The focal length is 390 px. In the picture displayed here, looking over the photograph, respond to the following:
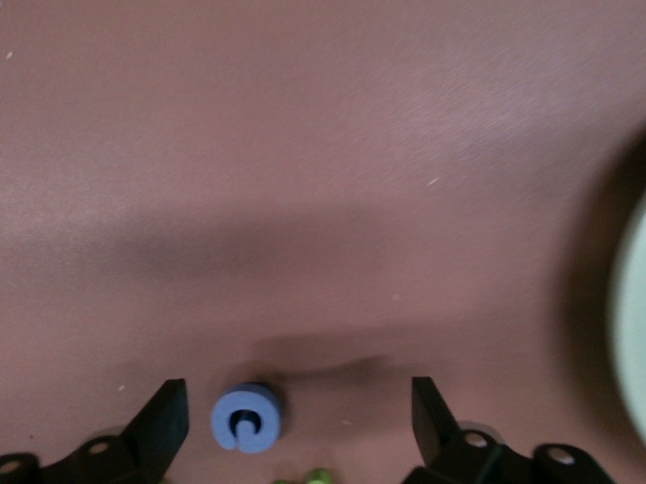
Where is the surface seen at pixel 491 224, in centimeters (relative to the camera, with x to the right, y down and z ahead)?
(7.1, -0.8, 16.8)

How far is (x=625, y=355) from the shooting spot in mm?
144

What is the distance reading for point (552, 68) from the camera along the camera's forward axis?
15.8cm

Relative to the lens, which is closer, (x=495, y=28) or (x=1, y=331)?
(x=495, y=28)

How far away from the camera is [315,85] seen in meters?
0.163

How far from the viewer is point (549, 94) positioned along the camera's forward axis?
6.29 inches

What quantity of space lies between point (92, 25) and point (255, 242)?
115 millimetres

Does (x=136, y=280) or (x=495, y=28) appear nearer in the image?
(x=495, y=28)

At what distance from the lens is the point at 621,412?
0.174 metres

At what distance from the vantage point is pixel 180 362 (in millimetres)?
183

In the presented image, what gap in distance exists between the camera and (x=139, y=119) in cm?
16.8

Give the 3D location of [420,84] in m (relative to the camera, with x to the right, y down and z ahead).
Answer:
(0.039, -0.066, 0.162)

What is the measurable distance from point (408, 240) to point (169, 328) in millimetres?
116

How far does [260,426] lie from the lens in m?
0.181

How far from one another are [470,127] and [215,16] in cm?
11.6

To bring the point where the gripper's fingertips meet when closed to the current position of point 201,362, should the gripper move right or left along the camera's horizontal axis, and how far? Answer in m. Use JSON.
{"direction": "left", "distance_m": 0.047}

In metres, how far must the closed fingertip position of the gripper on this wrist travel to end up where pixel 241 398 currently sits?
0.031

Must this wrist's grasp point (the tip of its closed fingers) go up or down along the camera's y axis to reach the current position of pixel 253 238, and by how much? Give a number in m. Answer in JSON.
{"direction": "up", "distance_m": 0.062}

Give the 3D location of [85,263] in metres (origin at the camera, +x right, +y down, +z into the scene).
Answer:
(-0.110, 0.009, 0.178)

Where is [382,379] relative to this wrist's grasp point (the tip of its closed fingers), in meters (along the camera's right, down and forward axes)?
(0.037, 0.003, 0.016)

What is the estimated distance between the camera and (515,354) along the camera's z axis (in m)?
0.174

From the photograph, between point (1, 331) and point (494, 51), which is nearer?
point (494, 51)

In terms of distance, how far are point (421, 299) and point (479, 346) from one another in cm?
3.4

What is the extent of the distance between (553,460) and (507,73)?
14.1 cm

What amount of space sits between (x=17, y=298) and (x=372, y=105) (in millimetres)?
186
